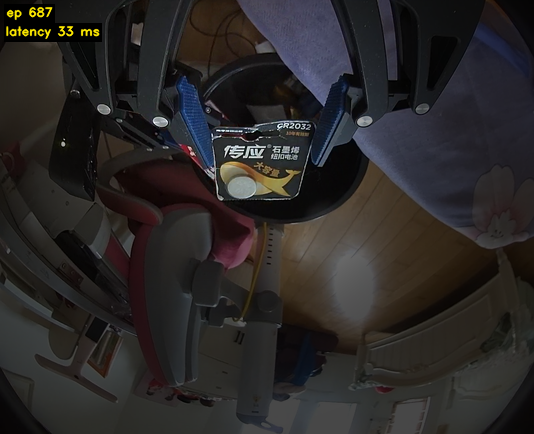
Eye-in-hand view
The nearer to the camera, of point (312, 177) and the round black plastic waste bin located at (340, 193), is the round black plastic waste bin located at (340, 193).
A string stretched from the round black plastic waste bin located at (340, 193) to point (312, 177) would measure 83 mm.
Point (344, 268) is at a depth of 1126 mm.
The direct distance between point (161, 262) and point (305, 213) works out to 258 mm.
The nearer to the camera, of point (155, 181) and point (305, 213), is point (305, 213).
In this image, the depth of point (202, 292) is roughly 348 mm.
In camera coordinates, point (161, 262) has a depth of 307 mm.
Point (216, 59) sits 543 mm from the camera.
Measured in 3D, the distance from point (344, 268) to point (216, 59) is 1207 mm.
